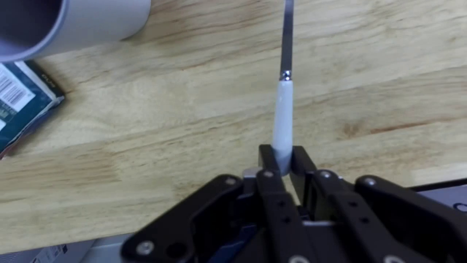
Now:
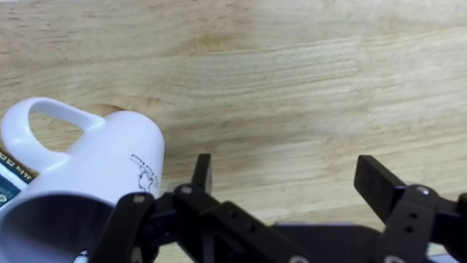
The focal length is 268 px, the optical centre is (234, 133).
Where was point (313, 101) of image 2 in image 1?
out of view
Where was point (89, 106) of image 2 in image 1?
out of view
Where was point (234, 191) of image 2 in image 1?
[248, 59]
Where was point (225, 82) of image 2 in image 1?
out of view
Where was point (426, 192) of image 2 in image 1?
on the gripper
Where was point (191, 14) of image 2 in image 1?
out of view
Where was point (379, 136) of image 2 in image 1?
out of view
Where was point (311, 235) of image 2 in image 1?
on the gripper
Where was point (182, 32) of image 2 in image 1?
out of view
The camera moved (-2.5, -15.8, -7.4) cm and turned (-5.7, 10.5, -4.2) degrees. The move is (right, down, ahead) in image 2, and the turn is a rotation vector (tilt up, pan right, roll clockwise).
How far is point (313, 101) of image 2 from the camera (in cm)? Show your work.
Same point in image 1: out of view, so can't triangulate
Depth by eye ≈ 26.6 cm
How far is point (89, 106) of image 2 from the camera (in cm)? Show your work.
Same point in image 1: out of view, so can't triangulate
Depth by eye ≈ 24.5 cm
